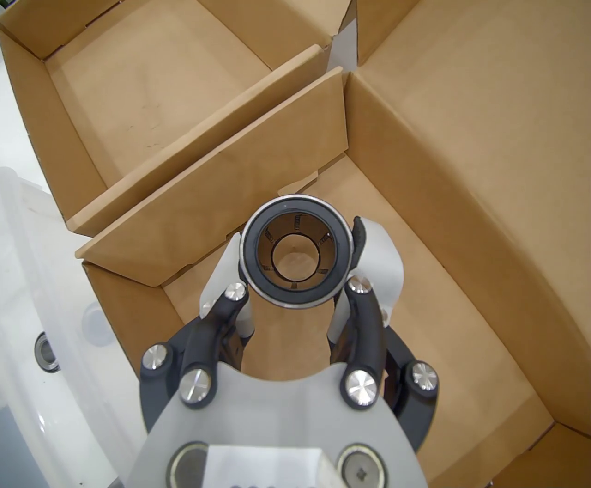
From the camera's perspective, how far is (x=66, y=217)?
137 millimetres

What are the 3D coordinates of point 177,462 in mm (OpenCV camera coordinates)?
(-24, 50, 44)

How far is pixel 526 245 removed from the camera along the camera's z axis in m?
0.10

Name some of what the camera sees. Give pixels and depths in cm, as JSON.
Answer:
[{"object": "sleeve", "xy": [298, 203], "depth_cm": 10.6}]

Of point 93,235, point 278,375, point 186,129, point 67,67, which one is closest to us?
point 93,235

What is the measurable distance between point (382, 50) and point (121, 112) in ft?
0.83

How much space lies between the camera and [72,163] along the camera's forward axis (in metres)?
0.18

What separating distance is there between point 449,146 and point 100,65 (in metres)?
0.36

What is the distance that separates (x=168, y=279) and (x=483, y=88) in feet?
0.81

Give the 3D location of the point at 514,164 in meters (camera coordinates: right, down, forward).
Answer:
(0.111, -0.033, 0.099)

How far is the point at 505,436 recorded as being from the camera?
0.14 m

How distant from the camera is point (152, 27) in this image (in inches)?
9.38

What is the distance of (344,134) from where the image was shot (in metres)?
0.17

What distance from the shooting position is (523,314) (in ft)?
0.41

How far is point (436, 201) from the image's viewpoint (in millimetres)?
137

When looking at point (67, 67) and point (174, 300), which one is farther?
point (67, 67)

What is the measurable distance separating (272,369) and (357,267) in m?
0.13

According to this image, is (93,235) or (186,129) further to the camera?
(186,129)
